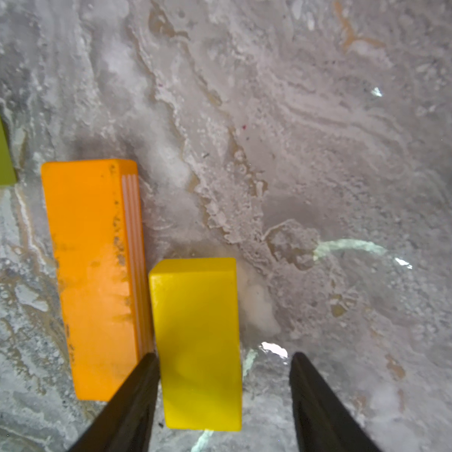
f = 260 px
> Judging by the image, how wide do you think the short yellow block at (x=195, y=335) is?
To fit around the short yellow block at (x=195, y=335), the fingers should spread 3.0 centimetres.
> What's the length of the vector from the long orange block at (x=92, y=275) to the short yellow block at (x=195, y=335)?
The real-world distance between the long orange block at (x=92, y=275) and the short yellow block at (x=195, y=335) is approximately 4.1 centimetres.
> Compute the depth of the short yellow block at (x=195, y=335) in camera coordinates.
The distance between the lens and the short yellow block at (x=195, y=335) is 9.1 centimetres.
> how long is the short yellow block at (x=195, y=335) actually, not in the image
At its longest, the short yellow block at (x=195, y=335) measures roughly 6.3 centimetres.
